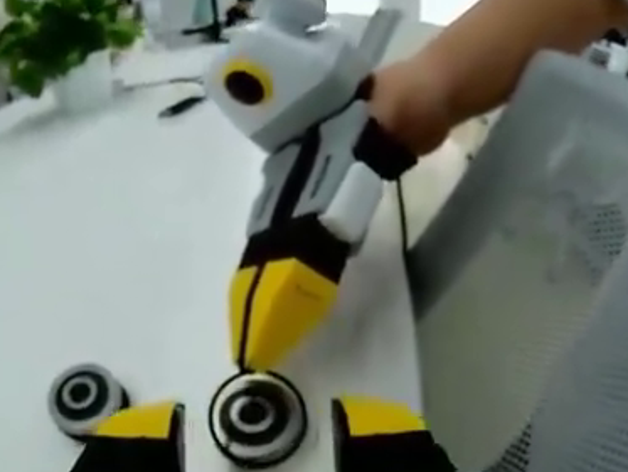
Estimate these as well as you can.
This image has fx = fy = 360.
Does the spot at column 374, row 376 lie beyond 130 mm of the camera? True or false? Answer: true
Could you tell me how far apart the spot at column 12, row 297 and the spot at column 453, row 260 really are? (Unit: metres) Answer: 0.335 m
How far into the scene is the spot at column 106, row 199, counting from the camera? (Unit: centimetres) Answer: 31.9 cm
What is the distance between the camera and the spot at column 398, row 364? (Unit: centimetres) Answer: 19.3 cm
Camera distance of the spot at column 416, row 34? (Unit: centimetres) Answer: 393.8 cm
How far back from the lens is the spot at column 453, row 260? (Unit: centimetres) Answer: 24.8 cm
